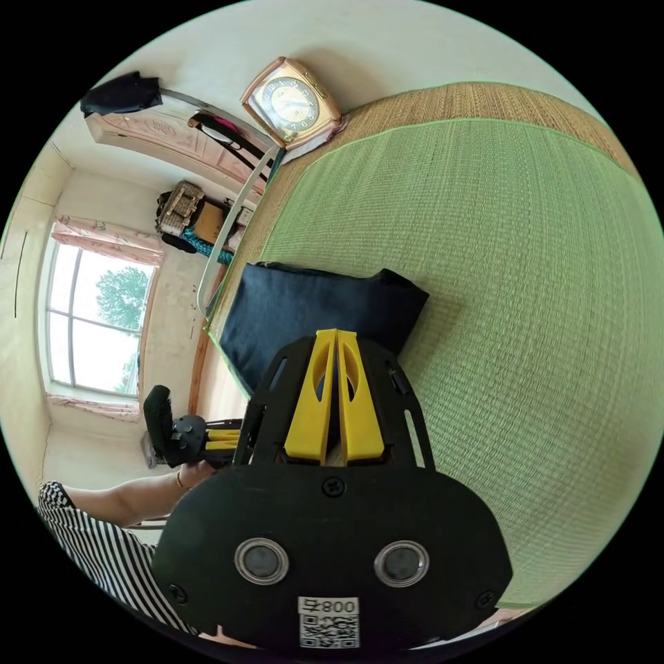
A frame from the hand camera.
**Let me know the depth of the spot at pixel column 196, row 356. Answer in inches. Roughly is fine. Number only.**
97

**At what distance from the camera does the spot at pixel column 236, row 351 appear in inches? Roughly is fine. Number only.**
16

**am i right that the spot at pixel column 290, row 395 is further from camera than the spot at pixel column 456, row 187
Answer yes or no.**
no

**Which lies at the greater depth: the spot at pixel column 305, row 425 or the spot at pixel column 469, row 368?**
spot at pixel column 469, row 368

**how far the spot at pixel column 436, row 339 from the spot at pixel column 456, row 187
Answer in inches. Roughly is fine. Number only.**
9

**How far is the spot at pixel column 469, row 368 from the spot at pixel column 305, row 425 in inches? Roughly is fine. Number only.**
7

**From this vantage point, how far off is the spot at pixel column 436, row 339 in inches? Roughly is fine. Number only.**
8

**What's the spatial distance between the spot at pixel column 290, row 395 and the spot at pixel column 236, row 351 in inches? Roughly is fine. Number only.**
16

